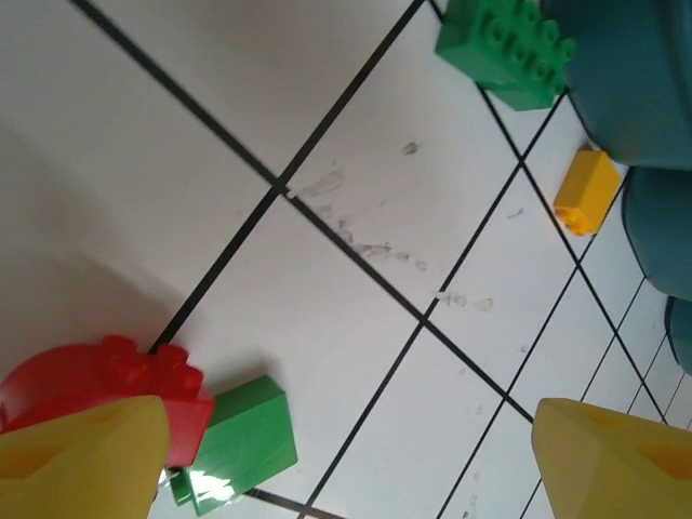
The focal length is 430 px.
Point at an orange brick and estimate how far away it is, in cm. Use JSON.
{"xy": [586, 191], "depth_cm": 24.0}
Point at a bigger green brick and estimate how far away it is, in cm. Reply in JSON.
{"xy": [507, 49], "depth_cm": 17.1}
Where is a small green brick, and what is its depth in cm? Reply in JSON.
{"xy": [243, 438], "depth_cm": 14.6}
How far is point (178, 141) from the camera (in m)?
0.128
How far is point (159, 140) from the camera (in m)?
0.126
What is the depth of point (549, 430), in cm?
8.7
